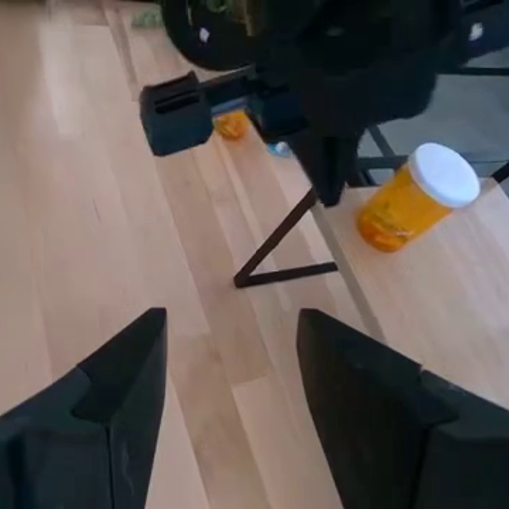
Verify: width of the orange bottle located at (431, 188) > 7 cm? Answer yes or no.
No.
